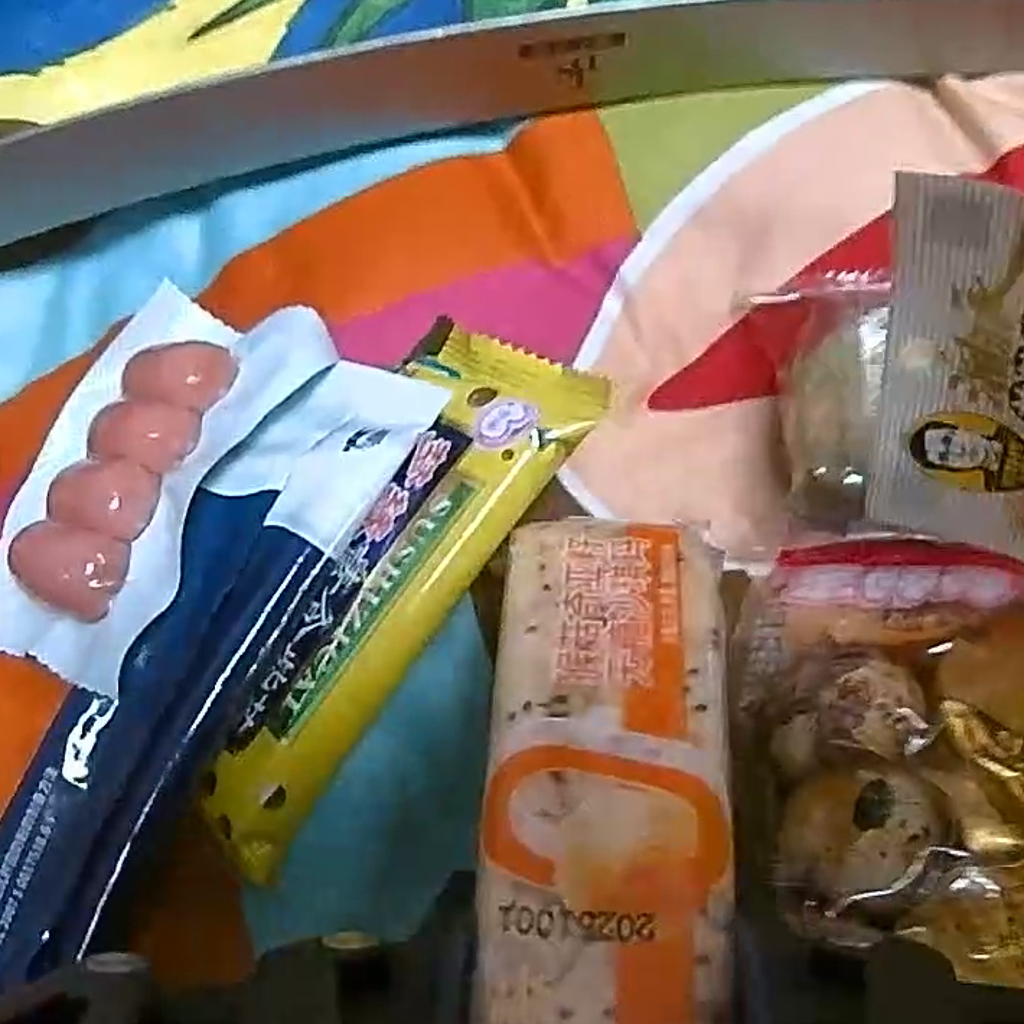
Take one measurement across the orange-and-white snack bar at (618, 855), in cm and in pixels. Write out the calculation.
Physical span ≈ 3.2 cm
Endpoints: (479, 855), (733, 855)
Apparent span = 733 − 479 = 254 px
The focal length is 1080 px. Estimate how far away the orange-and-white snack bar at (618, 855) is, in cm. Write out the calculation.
Distance from the camera = focal length × physical span ÷ apparent span = 1080 × 3.2 ÷ 254 = 13.6 cm
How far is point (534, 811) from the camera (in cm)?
13.9
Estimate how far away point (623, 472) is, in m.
0.237
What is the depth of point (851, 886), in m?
0.169
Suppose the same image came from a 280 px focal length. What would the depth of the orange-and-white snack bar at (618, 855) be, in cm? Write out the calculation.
Distance from the camera = focal length × physical span ÷ apparent span = 280 × 3.2 ÷ 254 = 3.5 cm
